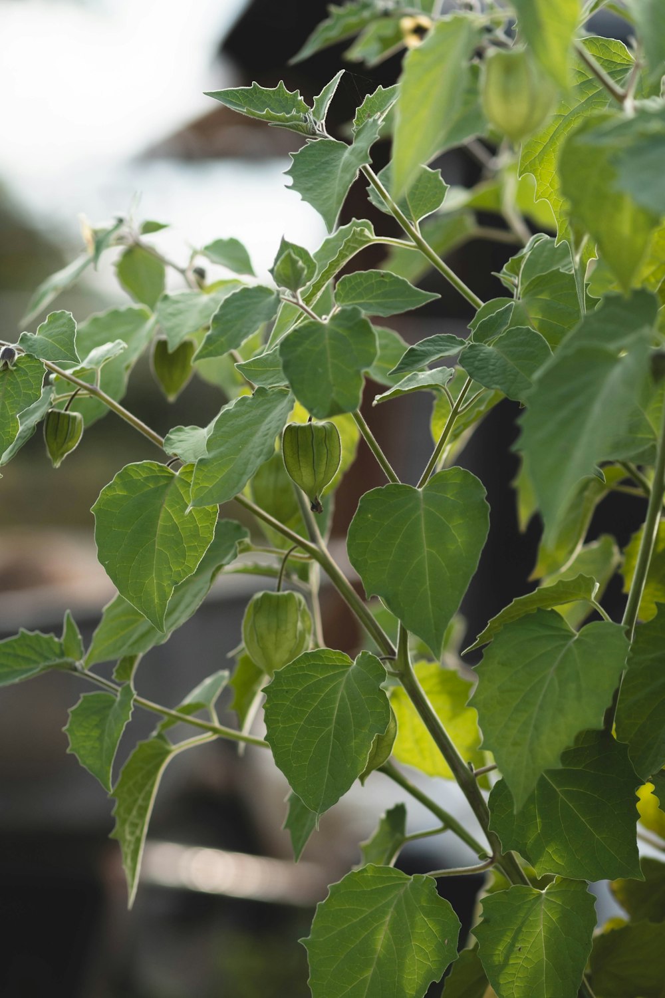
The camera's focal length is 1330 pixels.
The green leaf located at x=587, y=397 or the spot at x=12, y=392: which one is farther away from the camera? the spot at x=12, y=392
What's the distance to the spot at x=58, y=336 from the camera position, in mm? 593 millimeters
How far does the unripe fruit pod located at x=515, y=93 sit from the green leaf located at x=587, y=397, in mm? 110 millimeters
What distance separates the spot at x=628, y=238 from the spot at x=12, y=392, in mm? 273 millimeters
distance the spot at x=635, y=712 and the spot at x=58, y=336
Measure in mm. 298 millimeters
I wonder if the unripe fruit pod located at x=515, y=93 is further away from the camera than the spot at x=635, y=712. no
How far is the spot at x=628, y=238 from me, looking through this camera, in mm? 413 millimeters
